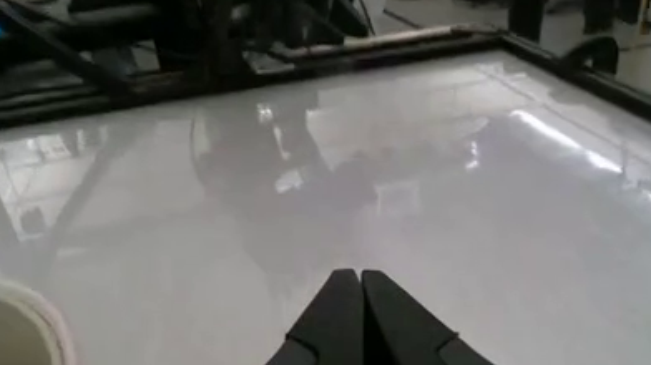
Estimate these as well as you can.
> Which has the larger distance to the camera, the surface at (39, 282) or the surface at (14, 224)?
The surface at (14, 224)
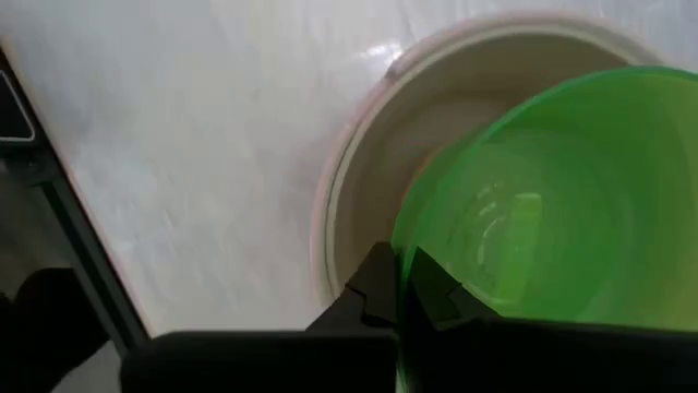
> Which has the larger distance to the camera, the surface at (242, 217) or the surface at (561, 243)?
The surface at (242, 217)
